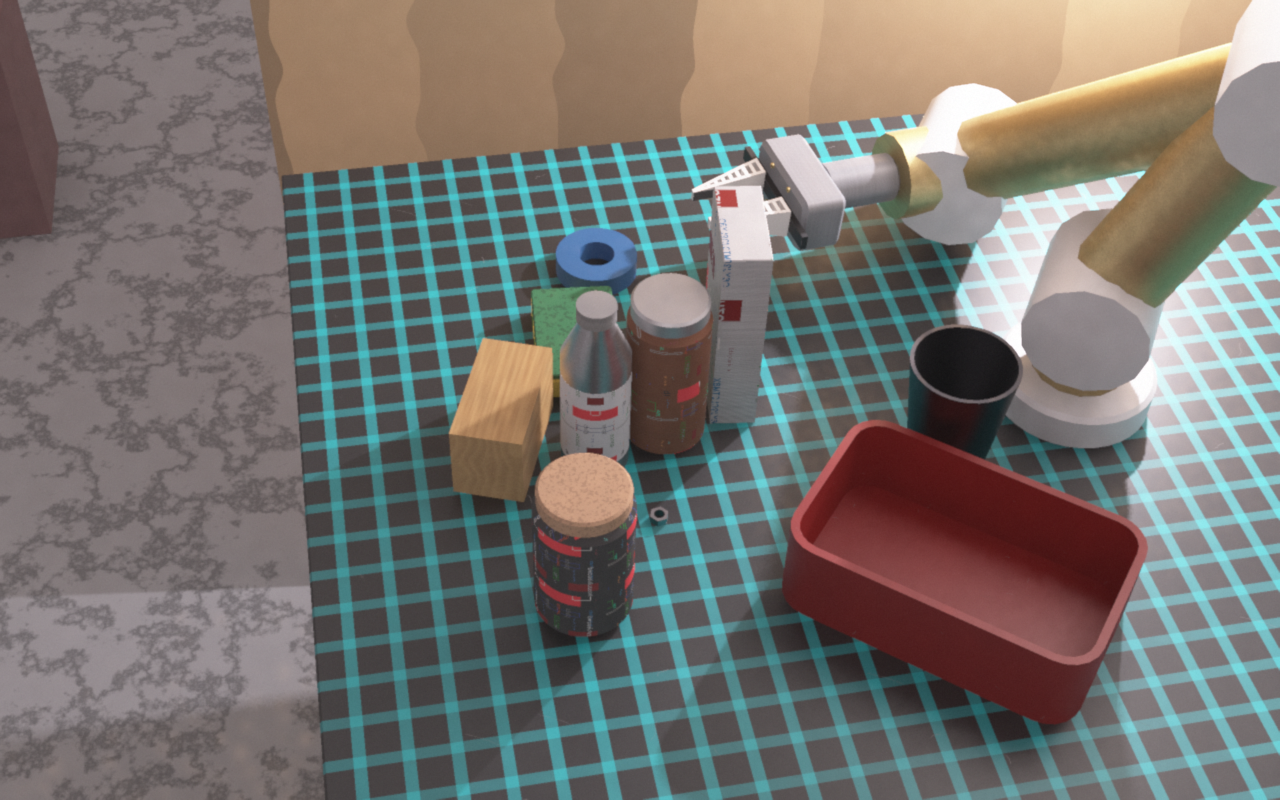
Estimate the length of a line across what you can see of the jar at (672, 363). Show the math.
Real size ≈ 5.8 cm
Edges: (632, 363), (709, 363)
Size in the image = 709 − 632 = 77 px
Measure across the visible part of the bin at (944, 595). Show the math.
Real size ≈ 16.2 cm
Edges: (913, 665), (1002, 467)
Size in the image = √((1002 − 913)² + (665 − 467)²) = 217 px
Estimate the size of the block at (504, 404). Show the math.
Real size ≈ 12.3 cm
Edges: (478, 494), (523, 344)
Size in the image = √((523 − 478)² + (494 − 344)²) = 157 px
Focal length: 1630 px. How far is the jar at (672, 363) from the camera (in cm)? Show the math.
Depth = focal length × real size ÷ size in the image = 1630 × 5.8 ÷ 77 = 122.8 cm
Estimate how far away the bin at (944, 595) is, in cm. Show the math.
Depth = focal length × real size ÷ size in the image = 1630 × 16.2 ÷ 217 = 121.7 cm
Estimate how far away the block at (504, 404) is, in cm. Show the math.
Depth = focal length × real size ÷ size in the image = 1630 × 12.3 ÷ 157 = 127.7 cm
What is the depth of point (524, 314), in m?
1.40
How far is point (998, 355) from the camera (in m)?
1.24
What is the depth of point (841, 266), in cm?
145.7
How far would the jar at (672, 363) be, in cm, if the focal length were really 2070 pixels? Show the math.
Depth = focal length × real size ÷ size in the image = 2070 × 5.8 ÷ 77 = 155.9 cm
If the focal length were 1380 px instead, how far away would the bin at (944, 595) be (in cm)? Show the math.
Depth = focal length × real size ÷ size in the image = 1380 × 16.2 ÷ 217 = 103.0 cm
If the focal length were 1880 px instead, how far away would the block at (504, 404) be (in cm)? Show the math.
Depth = focal length × real size ÷ size in the image = 1880 × 12.3 ÷ 157 = 147.3 cm
